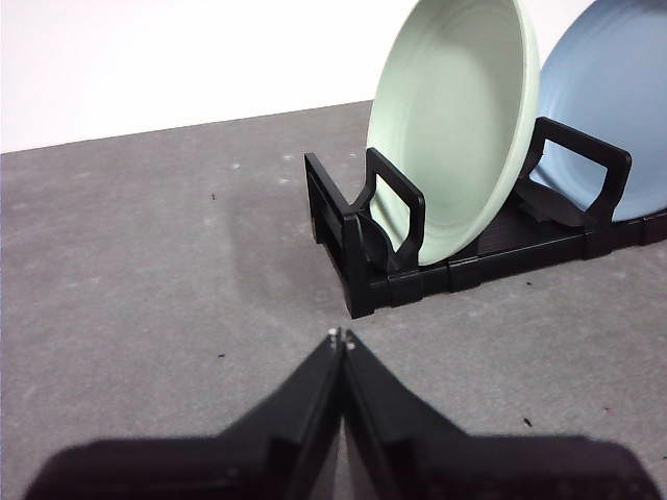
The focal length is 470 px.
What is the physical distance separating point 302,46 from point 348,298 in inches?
20.13

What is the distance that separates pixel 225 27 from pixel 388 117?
1.290 ft

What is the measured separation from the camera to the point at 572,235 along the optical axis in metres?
0.354

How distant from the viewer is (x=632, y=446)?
230 mm

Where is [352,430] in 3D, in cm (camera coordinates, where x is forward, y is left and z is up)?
(10.3, -0.2, -3.9)

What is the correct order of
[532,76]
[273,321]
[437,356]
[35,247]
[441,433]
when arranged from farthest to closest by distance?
[35,247] > [273,321] > [437,356] > [532,76] > [441,433]

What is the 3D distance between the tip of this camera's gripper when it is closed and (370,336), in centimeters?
18.2

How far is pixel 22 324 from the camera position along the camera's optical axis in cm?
34.8

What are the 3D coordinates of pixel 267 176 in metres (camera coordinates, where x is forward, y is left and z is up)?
(0.543, 0.085, 0.085)

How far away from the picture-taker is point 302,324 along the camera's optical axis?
32.6 cm

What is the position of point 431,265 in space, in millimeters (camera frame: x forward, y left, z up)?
(336, -64, -10)

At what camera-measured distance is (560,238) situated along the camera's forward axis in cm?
35.3

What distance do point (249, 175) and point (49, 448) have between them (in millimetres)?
353

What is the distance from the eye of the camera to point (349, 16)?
0.699 metres

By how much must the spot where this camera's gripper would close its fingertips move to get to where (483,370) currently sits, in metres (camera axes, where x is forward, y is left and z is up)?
(0.146, -0.083, -0.044)

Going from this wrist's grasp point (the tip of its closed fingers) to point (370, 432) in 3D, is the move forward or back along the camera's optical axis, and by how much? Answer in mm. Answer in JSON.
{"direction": "back", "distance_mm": 51}

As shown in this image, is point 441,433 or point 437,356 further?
point 437,356

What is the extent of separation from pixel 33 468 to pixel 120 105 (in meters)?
0.580

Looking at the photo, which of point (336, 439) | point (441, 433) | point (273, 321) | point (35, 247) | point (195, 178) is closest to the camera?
point (441, 433)

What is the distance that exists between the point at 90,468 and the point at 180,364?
26.5cm

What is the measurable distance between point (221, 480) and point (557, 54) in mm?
468

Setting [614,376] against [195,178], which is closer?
[614,376]

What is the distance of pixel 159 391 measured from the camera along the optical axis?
286mm

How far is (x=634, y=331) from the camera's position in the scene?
29.3cm

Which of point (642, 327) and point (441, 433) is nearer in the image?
point (441, 433)

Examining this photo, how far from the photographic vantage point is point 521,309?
319 millimetres

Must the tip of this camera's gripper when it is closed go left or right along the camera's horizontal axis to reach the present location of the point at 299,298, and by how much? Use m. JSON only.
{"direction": "left", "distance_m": 0.031}
